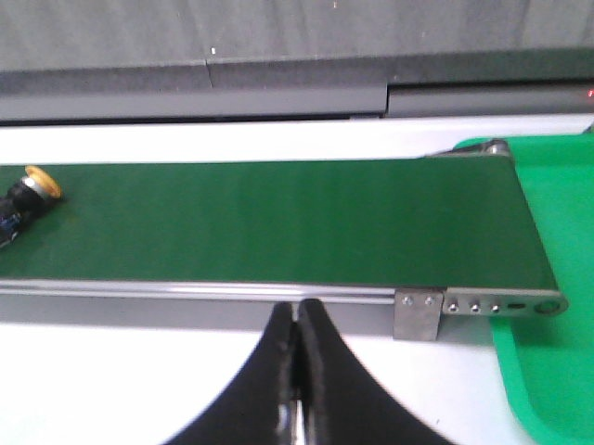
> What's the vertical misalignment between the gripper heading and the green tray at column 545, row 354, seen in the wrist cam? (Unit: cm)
15.6 cm down
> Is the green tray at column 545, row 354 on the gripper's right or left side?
right
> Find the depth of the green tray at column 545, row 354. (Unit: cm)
approximately 35.4 cm
